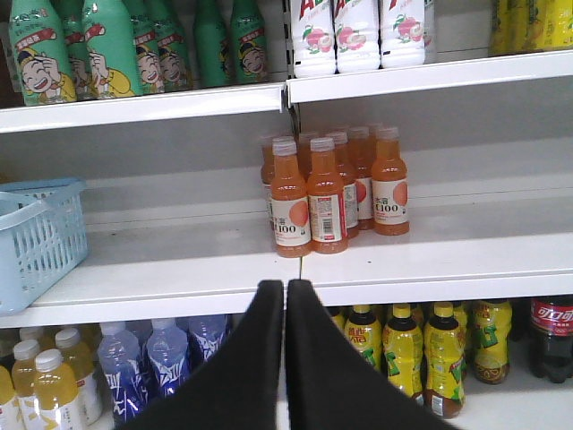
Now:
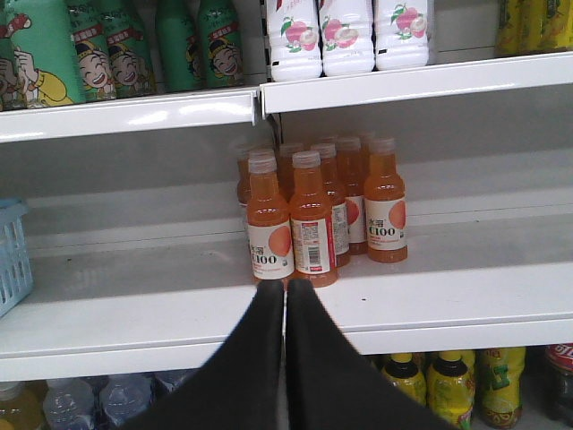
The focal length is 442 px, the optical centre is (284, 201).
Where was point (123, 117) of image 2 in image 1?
[177, 106]
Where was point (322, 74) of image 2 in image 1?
[336, 72]
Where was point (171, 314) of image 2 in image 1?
[208, 273]
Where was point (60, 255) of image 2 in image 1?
[105, 231]
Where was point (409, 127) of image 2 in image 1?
[413, 119]
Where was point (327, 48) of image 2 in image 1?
[340, 50]
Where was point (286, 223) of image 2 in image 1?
[305, 198]
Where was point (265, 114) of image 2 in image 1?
[290, 104]
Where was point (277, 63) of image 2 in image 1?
[299, 62]
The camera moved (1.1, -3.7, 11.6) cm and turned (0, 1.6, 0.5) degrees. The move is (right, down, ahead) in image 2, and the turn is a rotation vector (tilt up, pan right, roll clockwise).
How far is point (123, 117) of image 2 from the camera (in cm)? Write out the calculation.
In image 1: (177, 106)
Lens distortion: small
With the camera's turn undone = (177, 106) rotated by (0, -1.6, -0.5) degrees = (163, 106)
Parallax in x = 163 - 123 = 40 px
Pixels from centre = 163 - 284 = -121 px
Depth = (focal length * move right - pixels from centre * move ahead) / parallax = (442 * 1.1 - (-121) * 11.6) / 40 = (486.2 - (-1403.6)) / 40 = 1889.8 / 40 = 47.2 cm
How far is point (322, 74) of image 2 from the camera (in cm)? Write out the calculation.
In image 1: (336, 72)
Lens distortion: small
With the camera's turn undone = (336, 72) rotated by (0, -1.6, -0.5) degrees = (322, 72)
Parallax in y = 72 - 74 = -2 px, too small to triangulate
Depth: about 55.6 cm
